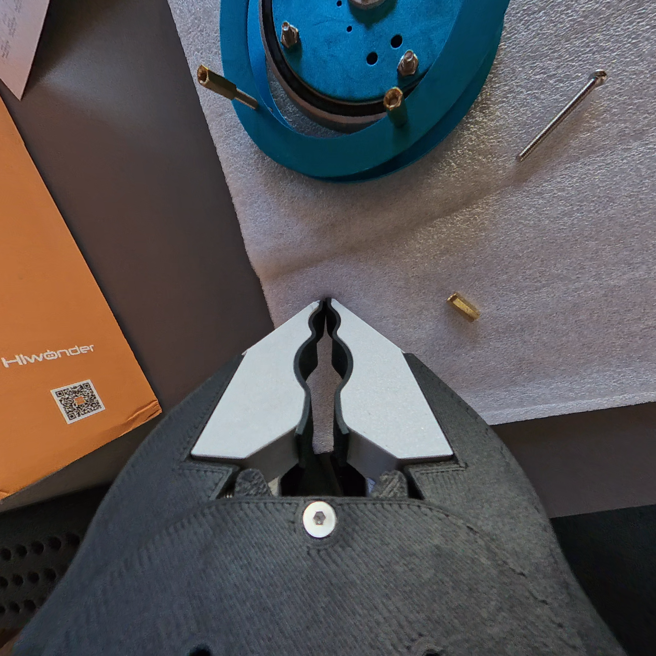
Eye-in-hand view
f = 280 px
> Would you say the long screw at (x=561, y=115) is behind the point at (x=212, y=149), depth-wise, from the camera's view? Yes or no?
no
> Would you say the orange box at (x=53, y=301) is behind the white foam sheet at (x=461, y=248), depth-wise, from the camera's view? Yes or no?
yes
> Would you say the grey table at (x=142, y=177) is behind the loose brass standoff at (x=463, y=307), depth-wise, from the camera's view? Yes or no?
yes
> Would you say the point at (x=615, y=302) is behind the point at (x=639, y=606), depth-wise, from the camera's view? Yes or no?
no
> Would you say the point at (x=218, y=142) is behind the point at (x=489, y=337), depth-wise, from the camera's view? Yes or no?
yes
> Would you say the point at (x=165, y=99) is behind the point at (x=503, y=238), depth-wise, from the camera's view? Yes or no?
yes
